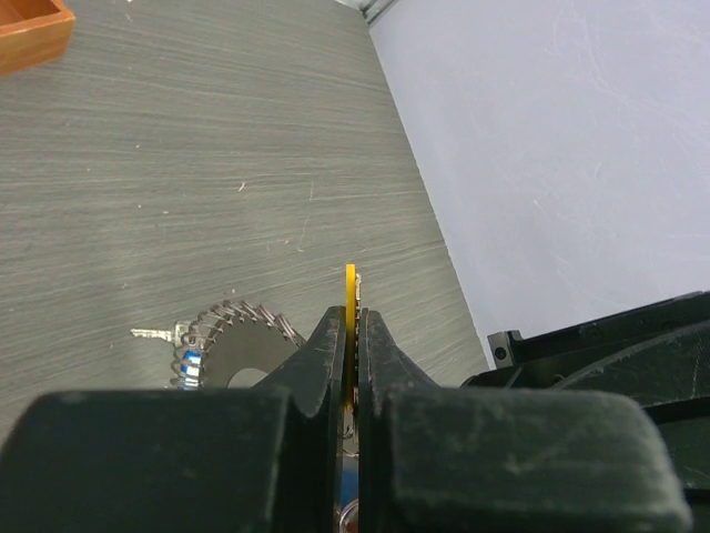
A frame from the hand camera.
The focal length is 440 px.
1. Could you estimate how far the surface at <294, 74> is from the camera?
about 55.6 centimetres
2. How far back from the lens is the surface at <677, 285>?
about 53.0 centimetres
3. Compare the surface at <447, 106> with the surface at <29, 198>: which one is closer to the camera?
the surface at <29, 198>
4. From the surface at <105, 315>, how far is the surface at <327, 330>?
about 27.7 centimetres
